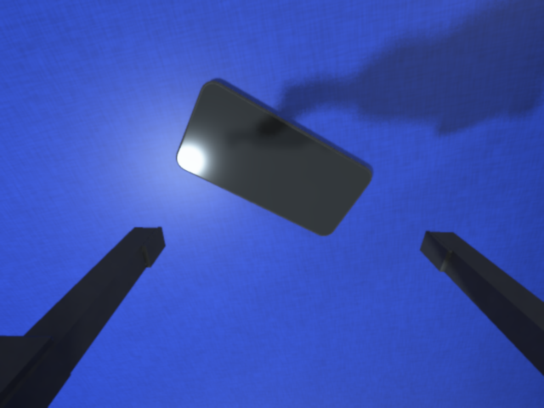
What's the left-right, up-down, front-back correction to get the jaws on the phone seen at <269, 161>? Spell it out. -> Left eleven millimetres; up six millimetres; forward one hundred five millimetres.
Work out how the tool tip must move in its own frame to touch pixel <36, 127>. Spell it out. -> Left one hundred ninety-seven millimetres; up thirty-one millimetres; forward one hundred fourteen millimetres.
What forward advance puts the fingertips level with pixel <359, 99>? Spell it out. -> One hundred fourteen millimetres.
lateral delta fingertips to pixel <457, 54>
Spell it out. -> Right one hundred twenty-three millimetres.
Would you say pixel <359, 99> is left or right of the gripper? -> Right.
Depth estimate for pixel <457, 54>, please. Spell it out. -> One hundred seventy-two millimetres.
